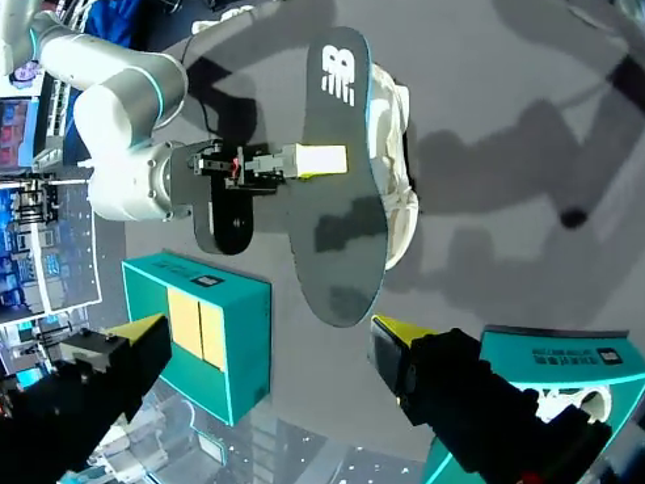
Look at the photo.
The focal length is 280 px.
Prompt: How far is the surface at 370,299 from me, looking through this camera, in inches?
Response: Roughly 8.7in.

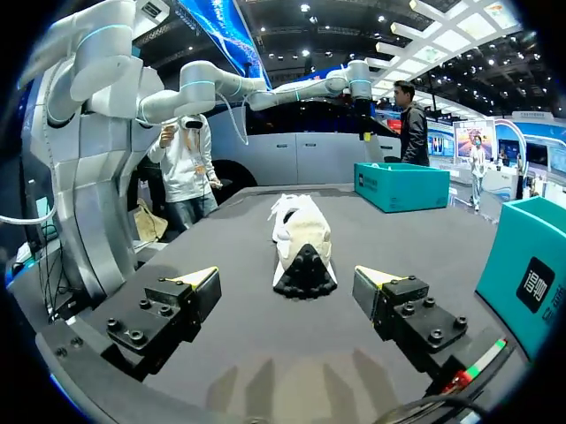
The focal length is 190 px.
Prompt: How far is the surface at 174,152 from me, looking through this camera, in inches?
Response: Roughly 42.8in.

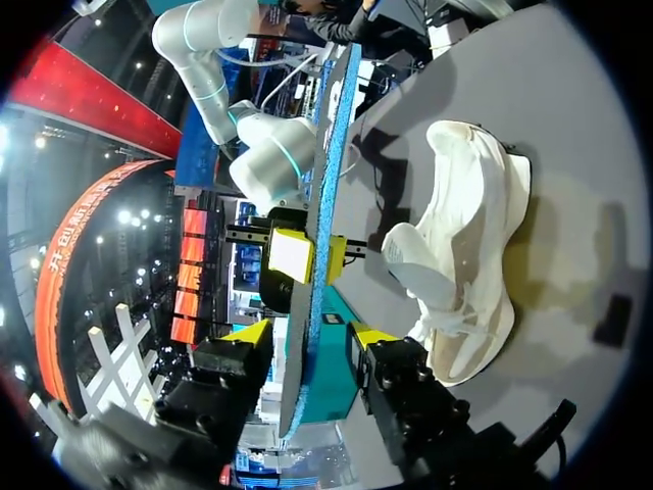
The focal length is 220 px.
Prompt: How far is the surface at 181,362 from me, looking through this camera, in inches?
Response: Roughly 205.2in.

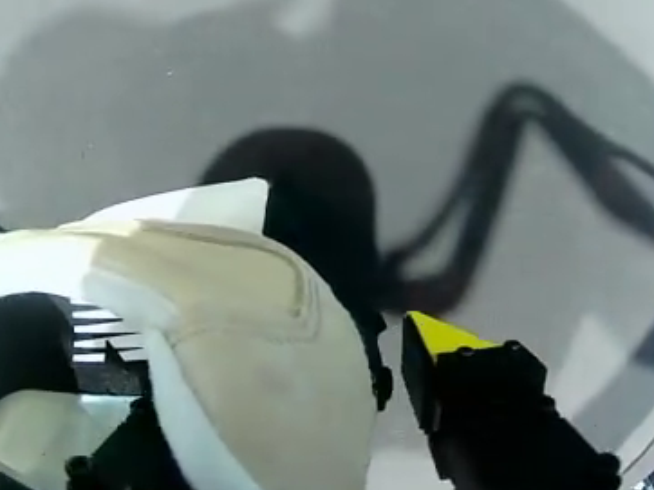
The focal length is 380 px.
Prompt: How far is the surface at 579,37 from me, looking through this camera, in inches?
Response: Roughly 6.0in.

